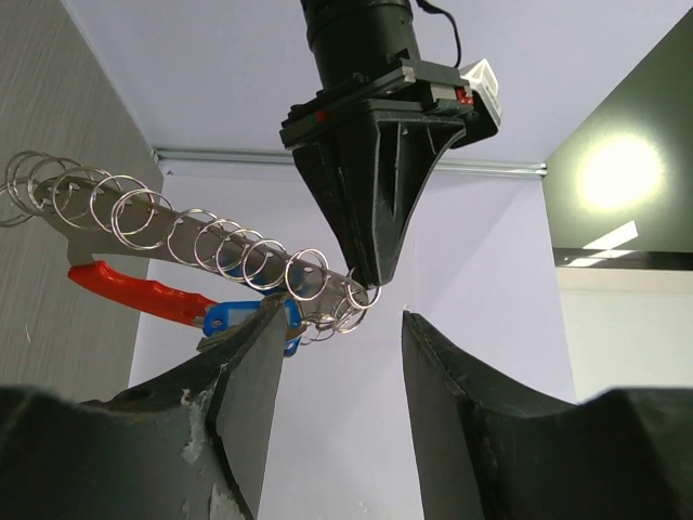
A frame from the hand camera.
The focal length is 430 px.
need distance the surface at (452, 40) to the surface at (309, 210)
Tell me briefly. Just about 46.9 centimeters.
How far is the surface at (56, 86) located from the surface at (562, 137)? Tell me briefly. 93.2 centimeters or so.
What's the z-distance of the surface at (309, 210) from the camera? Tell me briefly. It's 98.9 centimeters away.
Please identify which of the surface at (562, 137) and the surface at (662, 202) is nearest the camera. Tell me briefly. the surface at (562, 137)
